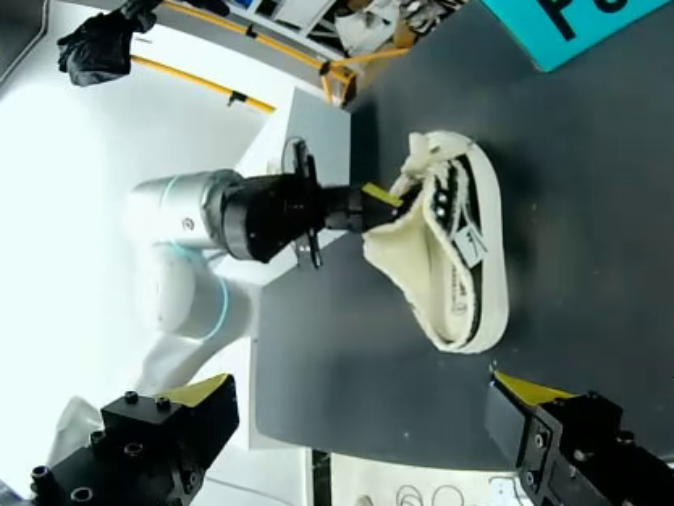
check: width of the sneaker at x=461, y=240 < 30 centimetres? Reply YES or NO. YES
